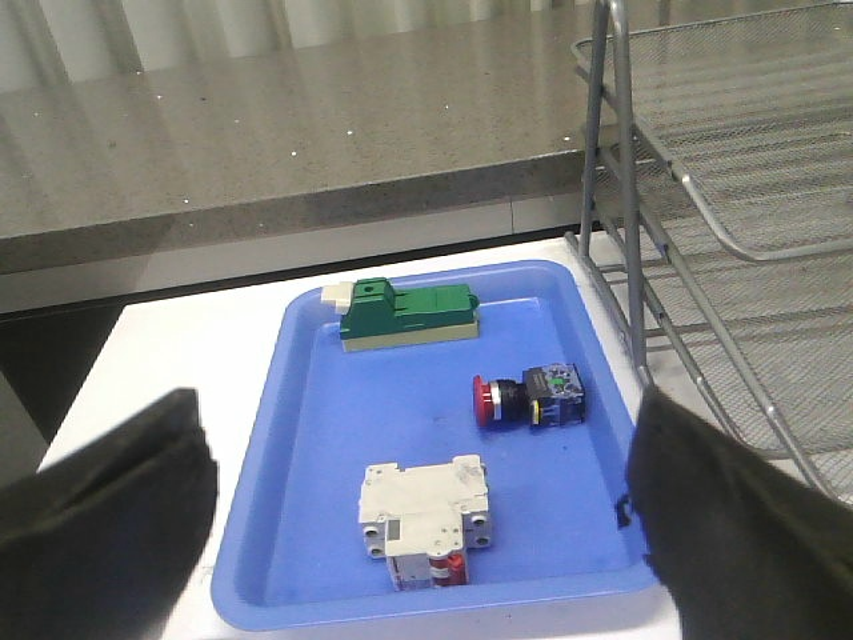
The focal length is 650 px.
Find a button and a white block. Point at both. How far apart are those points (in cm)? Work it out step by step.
Button: pixel (527, 398), depth ≈ 46.3 cm
White block: pixel (424, 510), depth ≈ 37.9 cm
Gap across the image ≈ 8.8 cm
Depth gap = 46.3 - 37.9 = 8.4 cm
Distance = sqrt(gap across the image^2 + depth gap^2) = sqrt(8.8^2 + 8.4^2) = 12.2 cm
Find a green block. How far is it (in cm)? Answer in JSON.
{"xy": [407, 316], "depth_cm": 55.2}
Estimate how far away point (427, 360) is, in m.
0.55
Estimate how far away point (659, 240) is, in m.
0.42
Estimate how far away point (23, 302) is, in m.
0.69
